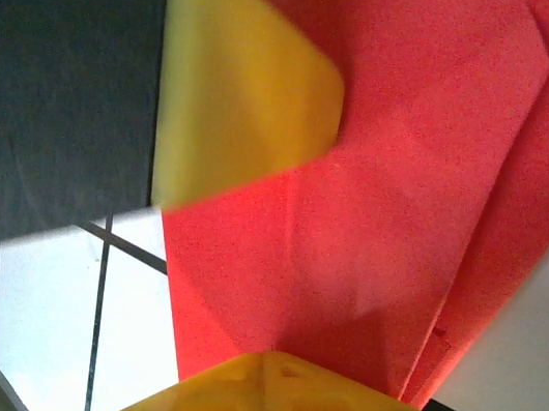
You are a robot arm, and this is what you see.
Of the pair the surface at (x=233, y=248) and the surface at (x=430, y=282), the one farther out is the surface at (x=233, y=248).
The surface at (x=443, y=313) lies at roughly 7.0 centimetres from the camera.
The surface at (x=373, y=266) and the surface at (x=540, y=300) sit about 2.6 centimetres from each other.
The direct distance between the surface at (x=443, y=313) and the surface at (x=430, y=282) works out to 0.6 centimetres.
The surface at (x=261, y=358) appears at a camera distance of 8.4 centimetres.
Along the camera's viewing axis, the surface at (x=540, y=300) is 6.4 centimetres out.
